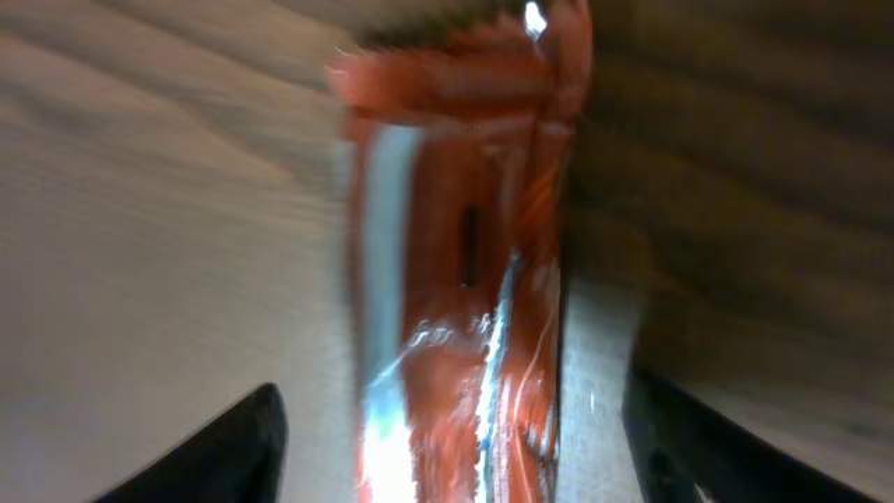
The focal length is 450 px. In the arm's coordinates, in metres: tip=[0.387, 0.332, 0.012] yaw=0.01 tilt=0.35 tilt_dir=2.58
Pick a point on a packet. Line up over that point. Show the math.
Packet: at (467, 105)
Where the gripper would land: (449, 402)
Gap right in the picture: about 0.003 m
Gap up in the picture: about 0.062 m
Picture right, in the arm's axes = (cos(yaw), sin(yaw)) = (cos(0.01), sin(0.01)) = (1.000, 0.010)
Picture up, in the arm's axes = (-sin(yaw), cos(yaw)) = (-0.010, 1.000)
Move = gap right * picture right + gap up * picture up = 0.003 * (1.000, 0.010) + 0.062 * (-0.010, 1.000) = (0.002, 0.062) m
Target = tip + move = (0.387, 0.332) + (0.002, 0.062) = (0.389, 0.394) m
Distance to move = sqrt(0.002^2 + 0.062^2) = 0.062 m
Lined up before the move (within 0.02 m)? 0.062 >= 0.02, so no
